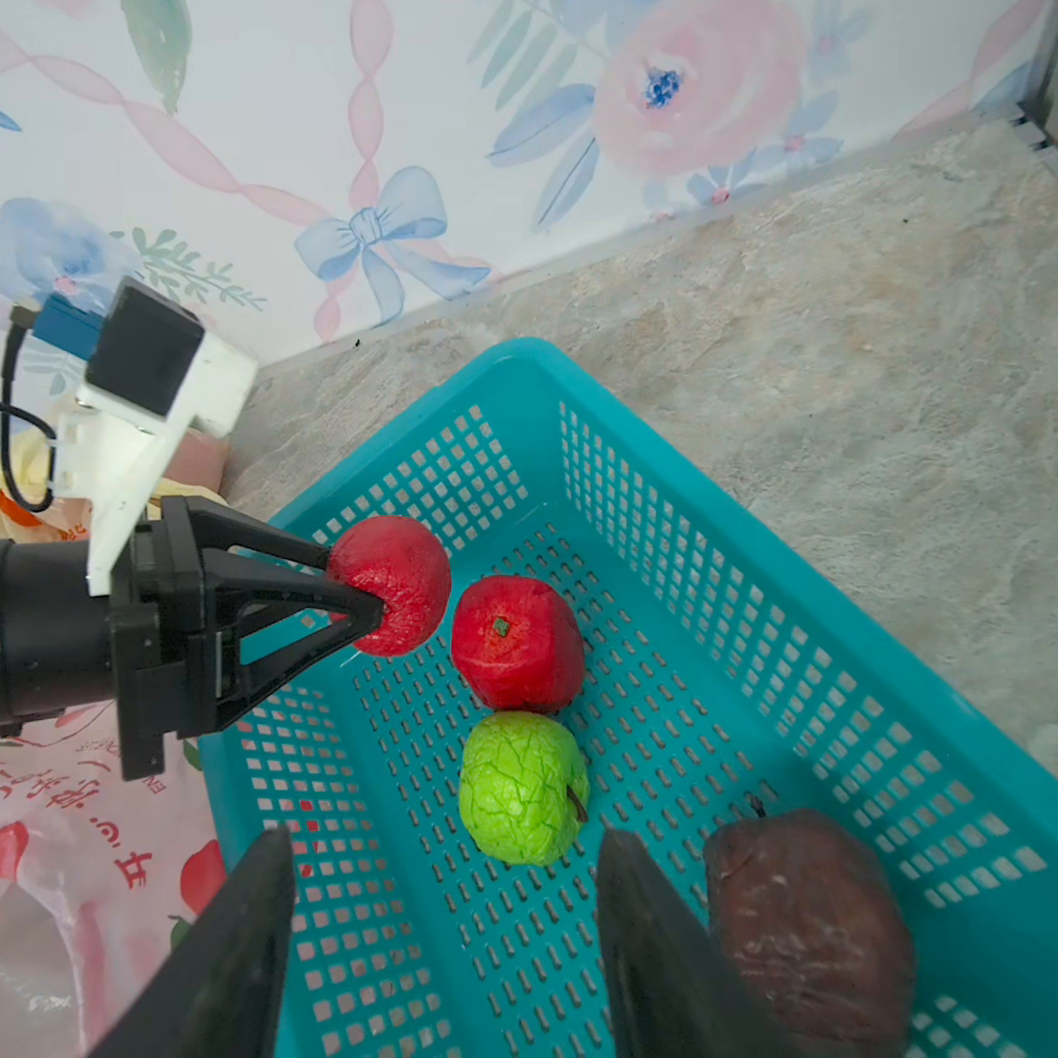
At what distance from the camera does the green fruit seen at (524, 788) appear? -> 278 millimeters
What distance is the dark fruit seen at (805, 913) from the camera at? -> 218 millimeters
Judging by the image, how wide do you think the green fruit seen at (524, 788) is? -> 65 millimeters
